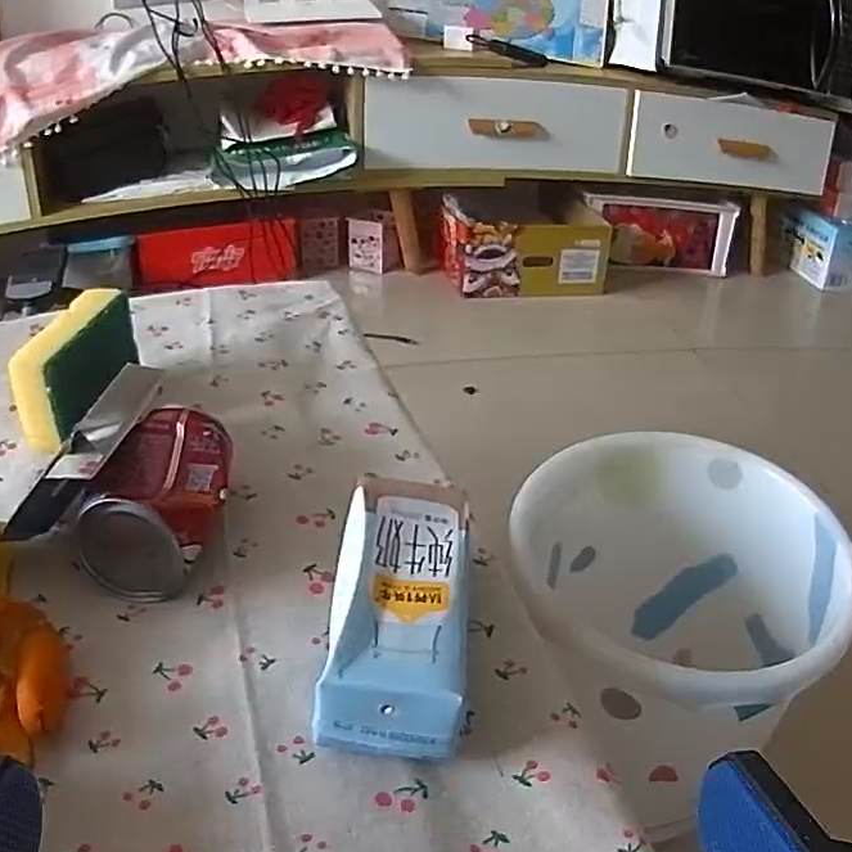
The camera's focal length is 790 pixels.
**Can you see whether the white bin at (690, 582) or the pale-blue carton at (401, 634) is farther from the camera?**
The white bin.

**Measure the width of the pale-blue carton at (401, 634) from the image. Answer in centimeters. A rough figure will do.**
Roughly 5 centimeters.

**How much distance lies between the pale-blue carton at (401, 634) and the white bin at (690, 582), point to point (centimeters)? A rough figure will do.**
Roughly 30 centimeters.

